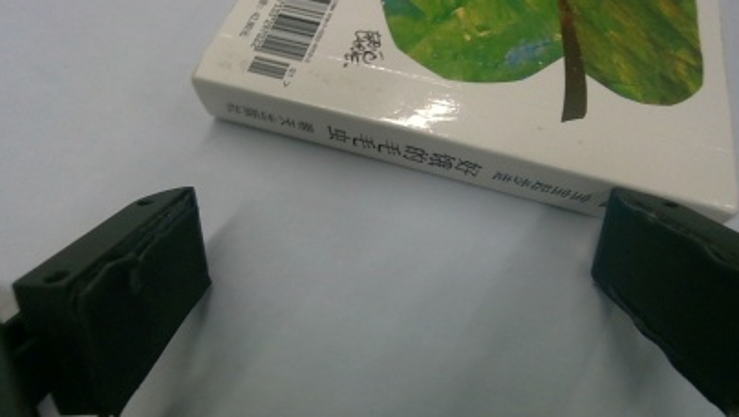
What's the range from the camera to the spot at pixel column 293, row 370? 9.0 cm
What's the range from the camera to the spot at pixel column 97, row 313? 5.7 cm
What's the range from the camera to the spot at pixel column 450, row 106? 9.7 cm
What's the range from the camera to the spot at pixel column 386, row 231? 10.2 cm
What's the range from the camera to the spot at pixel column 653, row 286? 7.0 cm
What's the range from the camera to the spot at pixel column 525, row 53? 10.3 cm
